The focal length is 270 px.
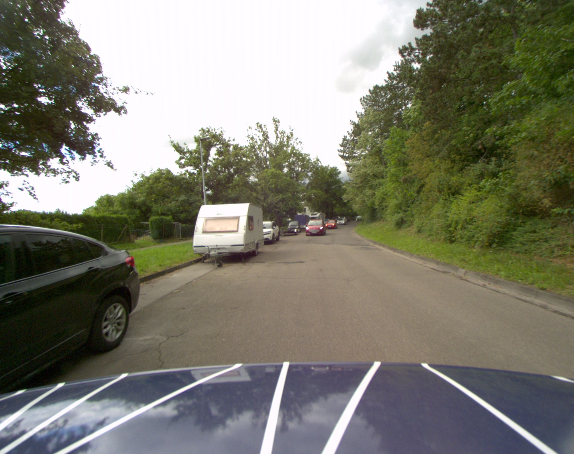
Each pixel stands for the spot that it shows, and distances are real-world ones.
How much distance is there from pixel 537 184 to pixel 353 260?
6.75m

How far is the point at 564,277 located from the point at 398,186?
16.4 metres

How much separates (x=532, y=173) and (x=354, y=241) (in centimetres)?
1535

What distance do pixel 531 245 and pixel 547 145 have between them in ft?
8.30

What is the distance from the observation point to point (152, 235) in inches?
1186

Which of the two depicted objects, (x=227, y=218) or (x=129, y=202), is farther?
(x=129, y=202)

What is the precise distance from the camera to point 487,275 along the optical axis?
259 inches

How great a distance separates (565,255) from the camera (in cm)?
592

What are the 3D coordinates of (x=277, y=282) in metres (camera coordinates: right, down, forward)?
(-0.26, 1.57, 7.60)

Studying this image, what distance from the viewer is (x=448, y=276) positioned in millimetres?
7436

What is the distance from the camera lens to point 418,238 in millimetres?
13986

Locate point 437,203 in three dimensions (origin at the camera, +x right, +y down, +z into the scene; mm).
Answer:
(6570, -1038, 11764)

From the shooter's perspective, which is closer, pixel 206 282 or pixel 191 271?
pixel 206 282

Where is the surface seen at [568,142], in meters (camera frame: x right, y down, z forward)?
(5.26, -1.57, 5.03)

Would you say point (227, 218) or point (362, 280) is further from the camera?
point (227, 218)

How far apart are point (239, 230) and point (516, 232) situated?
8828 millimetres

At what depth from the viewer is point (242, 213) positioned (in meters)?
11.3

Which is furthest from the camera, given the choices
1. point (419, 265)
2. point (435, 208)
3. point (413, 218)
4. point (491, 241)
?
point (413, 218)

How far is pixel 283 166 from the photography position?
50.5 metres

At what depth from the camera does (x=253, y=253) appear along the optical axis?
494 inches

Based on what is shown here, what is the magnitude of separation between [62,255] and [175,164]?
17954mm

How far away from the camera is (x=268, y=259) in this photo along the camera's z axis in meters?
12.2

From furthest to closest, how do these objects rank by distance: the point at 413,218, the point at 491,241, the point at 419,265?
the point at 413,218 > the point at 419,265 > the point at 491,241
